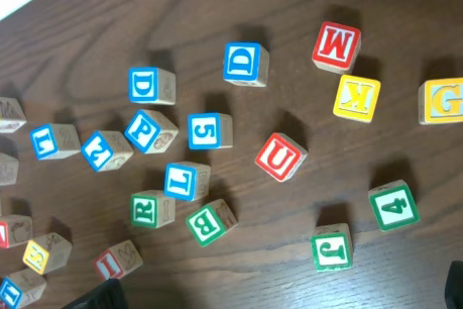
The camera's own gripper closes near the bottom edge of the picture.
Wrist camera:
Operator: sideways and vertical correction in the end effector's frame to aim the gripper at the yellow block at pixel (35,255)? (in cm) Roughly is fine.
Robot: Left: 26 centimetres, then down: 15 centimetres
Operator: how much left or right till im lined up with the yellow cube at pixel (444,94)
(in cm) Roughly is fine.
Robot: Right: 12 centimetres
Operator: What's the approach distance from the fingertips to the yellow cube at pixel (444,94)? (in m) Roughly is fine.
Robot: 0.16 metres
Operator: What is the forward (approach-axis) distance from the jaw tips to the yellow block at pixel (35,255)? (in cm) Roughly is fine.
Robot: 21 centimetres
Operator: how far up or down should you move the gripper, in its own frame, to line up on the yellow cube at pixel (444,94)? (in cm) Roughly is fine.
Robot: Up: 3 centimetres
